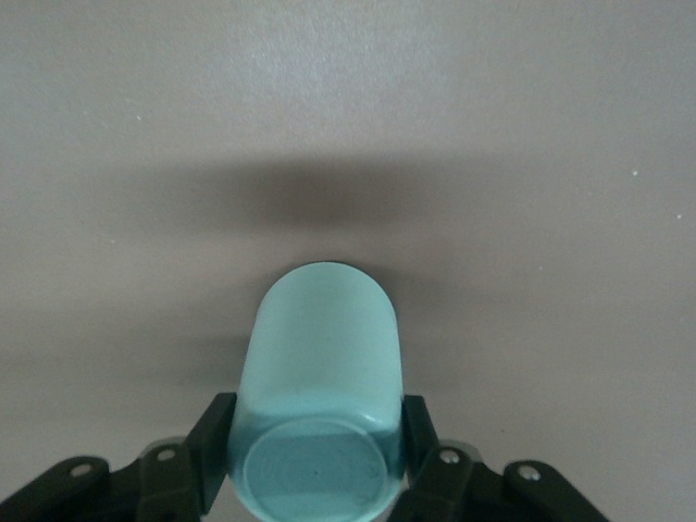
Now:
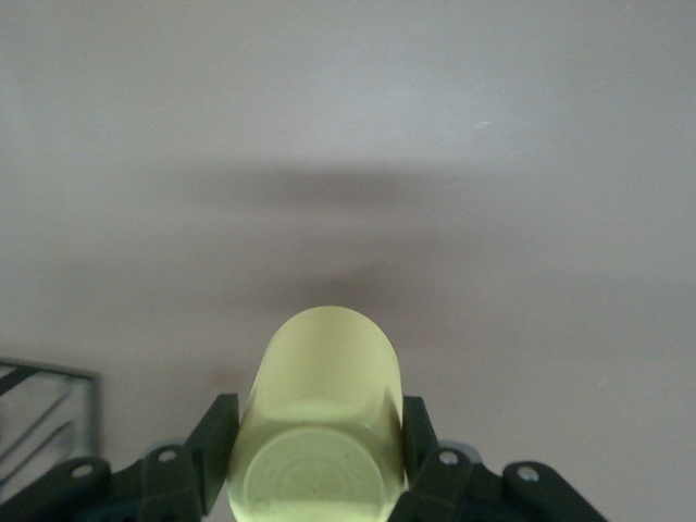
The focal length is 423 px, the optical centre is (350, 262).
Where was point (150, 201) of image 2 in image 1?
out of view
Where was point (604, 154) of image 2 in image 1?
out of view
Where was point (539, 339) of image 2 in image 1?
[487, 95]
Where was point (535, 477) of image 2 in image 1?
on the gripper
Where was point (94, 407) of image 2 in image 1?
out of view
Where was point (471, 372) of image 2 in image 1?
[353, 190]
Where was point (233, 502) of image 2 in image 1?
moved
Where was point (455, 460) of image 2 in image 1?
on the gripper
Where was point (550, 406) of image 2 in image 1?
[525, 248]
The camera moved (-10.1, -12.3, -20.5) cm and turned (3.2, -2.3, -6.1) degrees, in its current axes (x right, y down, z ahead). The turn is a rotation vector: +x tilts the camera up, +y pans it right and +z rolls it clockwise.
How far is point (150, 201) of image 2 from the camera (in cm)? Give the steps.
Match in image 1: out of view, so can't triangulate
Depth by eye: about 36.4 cm
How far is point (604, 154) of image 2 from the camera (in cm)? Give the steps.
Match in image 1: out of view, so can't triangulate
Depth by eye: about 33.7 cm
